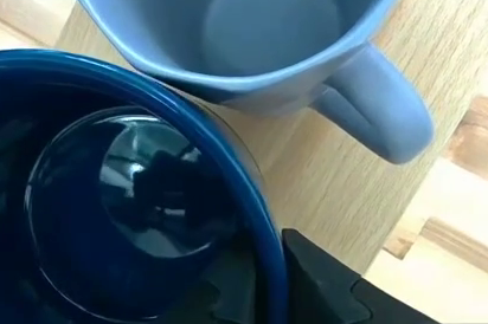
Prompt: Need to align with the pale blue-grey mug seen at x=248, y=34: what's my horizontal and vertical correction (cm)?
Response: 0.7 cm left, then 5.6 cm up.

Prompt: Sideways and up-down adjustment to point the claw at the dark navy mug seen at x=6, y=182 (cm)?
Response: 9.5 cm left, then 0.6 cm up.

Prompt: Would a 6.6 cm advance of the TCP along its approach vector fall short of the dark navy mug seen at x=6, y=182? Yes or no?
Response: No.

